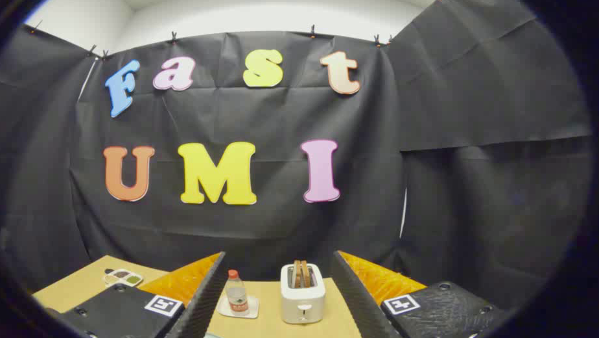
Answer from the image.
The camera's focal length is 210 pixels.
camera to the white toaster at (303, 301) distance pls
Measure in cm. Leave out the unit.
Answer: 43.7
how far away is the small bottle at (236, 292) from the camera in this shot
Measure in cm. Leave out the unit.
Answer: 47.0
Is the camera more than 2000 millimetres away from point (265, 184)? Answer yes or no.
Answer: No.
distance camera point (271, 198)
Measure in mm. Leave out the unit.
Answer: 894
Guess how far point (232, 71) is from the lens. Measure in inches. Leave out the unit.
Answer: 35.4
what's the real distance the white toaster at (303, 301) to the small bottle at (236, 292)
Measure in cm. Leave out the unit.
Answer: 19.1
